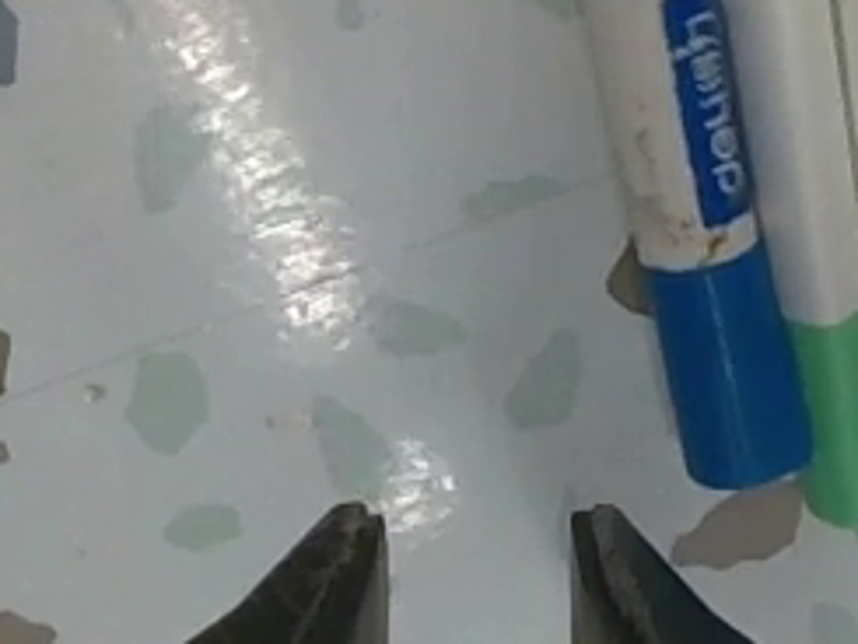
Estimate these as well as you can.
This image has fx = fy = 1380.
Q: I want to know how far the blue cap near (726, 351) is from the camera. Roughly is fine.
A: 17 cm
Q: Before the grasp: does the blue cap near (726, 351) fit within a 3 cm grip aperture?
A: yes
